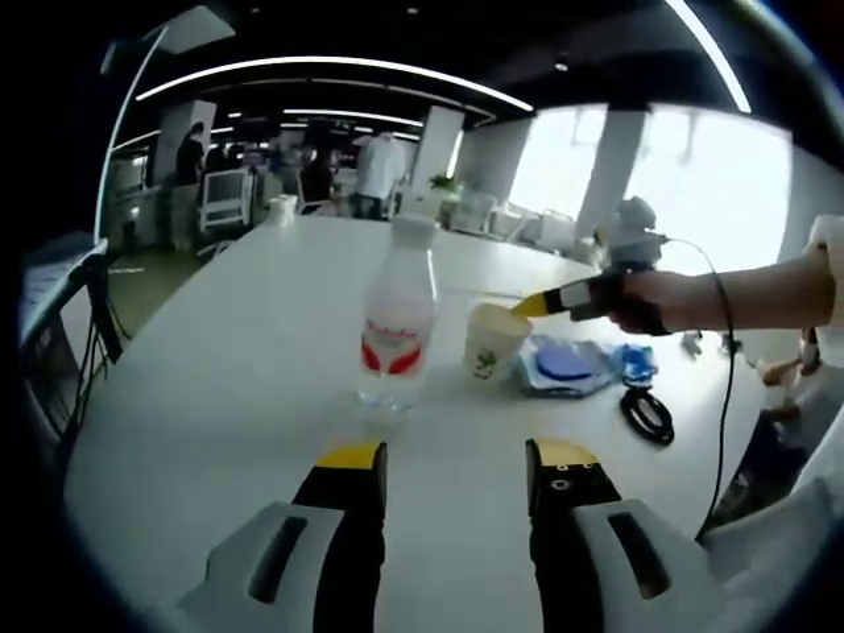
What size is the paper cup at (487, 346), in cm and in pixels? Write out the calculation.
Physical size ~ 8.4 cm
Edge pixels: (472, 375), (508, 309)
Size in the image = sqrt((508 - 472)**2 + (375 - 309)**2) = 75 px
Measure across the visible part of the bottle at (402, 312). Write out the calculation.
Physical size ~ 4.9 cm
Edge pixels: (365, 307), (434, 317)
Size in the image = sqrt((434 - 365)**2 + (317 - 307)**2) = 70 px
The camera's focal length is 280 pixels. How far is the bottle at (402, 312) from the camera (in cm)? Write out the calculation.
Distance = focal length * physical size / size in the image = 280 * 4.9 / 70 = 19.6 cm
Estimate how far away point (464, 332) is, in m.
0.42
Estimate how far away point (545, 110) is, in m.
3.29
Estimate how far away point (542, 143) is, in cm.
350.0
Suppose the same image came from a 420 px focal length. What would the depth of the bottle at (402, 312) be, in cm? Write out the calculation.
Distance = focal length * physical size / size in the image = 420 * 4.9 / 70 = 29.4 cm
